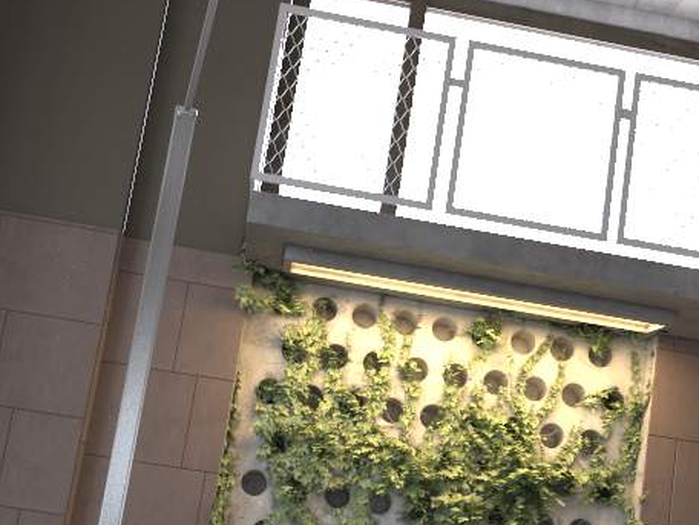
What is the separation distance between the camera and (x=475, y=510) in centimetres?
716

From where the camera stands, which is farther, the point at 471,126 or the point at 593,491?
the point at 471,126

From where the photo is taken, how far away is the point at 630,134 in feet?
22.6

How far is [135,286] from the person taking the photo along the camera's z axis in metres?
7.36

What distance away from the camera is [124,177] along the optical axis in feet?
24.3

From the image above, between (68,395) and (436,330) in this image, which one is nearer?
(68,395)

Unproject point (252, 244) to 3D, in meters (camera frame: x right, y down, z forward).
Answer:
(-0.50, -0.08, 7.00)

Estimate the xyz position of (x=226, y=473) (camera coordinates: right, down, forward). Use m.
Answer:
(-0.66, 1.14, 7.28)

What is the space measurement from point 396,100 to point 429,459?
2129 millimetres

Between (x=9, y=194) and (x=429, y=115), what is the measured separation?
2.40 meters

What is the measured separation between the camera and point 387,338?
296 inches

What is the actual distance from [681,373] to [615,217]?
1.03 m

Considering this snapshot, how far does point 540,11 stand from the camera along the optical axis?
816cm

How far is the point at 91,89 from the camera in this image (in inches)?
296

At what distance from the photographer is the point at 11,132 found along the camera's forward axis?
7.41 metres

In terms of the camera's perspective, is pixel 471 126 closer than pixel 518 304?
No

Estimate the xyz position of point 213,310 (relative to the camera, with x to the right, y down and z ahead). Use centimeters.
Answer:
(-73, 27, 736)

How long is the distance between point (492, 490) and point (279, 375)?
1335 mm

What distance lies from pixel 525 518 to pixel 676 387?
1143mm

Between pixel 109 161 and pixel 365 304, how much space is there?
5.22ft

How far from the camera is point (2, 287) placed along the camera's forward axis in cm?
718
